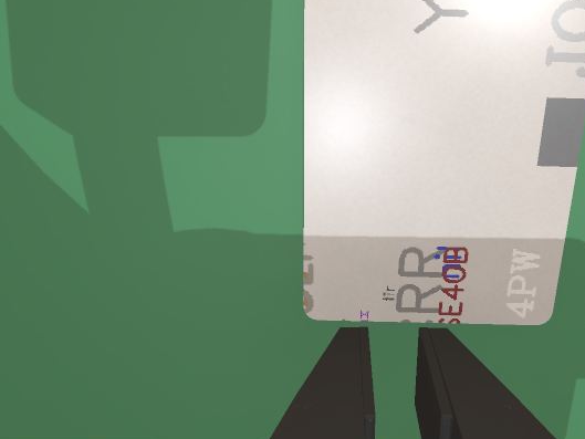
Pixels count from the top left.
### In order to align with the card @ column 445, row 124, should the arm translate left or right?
Easy: right.

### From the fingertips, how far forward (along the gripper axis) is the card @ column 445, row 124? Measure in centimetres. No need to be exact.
1 centimetre.

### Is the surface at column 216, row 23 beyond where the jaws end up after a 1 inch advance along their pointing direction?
no

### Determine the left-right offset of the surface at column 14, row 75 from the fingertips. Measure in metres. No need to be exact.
0.07 metres to the left.

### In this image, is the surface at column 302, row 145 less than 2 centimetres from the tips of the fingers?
no

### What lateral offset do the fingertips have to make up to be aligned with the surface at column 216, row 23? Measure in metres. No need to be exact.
0.03 metres to the left or so.

